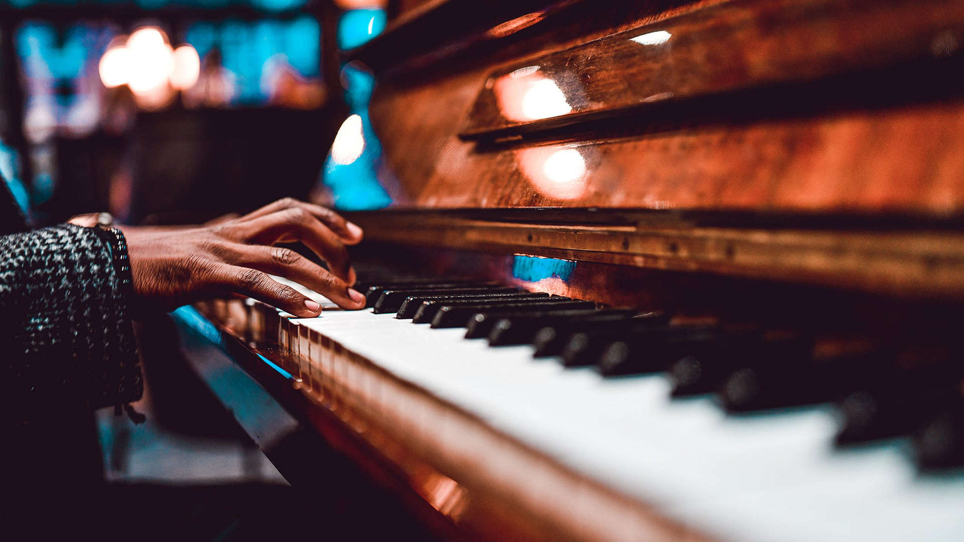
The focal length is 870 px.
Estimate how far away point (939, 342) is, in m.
0.344
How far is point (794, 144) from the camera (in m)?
0.414
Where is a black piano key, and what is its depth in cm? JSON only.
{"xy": [535, 322], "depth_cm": 42.9}
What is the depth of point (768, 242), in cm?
38.8
